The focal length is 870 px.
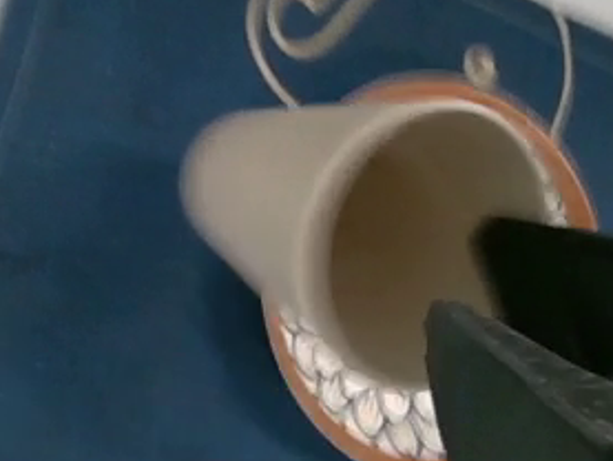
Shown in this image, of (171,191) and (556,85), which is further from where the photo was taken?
(556,85)

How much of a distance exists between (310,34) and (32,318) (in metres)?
0.208

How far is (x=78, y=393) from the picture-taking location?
0.404m

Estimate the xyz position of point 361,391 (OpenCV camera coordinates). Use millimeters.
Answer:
(28, 84, 459)

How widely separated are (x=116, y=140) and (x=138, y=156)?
13 millimetres

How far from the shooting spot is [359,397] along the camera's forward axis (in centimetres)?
45.7

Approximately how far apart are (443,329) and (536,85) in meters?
0.414

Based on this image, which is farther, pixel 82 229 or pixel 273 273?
pixel 82 229

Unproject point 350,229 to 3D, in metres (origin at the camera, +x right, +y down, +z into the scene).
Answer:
(0.015, 0.000, 0.321)

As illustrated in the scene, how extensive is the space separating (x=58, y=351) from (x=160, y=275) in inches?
2.42

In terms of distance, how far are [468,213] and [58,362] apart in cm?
21.4

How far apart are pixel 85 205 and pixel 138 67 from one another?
7.4 centimetres

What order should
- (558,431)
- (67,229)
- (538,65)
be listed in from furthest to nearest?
(538,65) > (67,229) > (558,431)

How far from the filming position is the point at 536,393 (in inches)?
4.09

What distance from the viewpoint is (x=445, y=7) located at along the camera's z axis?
0.506 metres

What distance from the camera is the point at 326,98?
0.469 m

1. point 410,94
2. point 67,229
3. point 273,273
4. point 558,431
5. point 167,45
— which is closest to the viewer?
point 558,431

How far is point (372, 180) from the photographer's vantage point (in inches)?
12.35

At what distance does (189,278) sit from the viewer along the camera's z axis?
431 millimetres

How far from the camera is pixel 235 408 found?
43.8 centimetres

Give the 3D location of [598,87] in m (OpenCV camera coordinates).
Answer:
(0.178, -0.088, 0.551)

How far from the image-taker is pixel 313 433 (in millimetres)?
456

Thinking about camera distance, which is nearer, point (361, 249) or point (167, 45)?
point (361, 249)
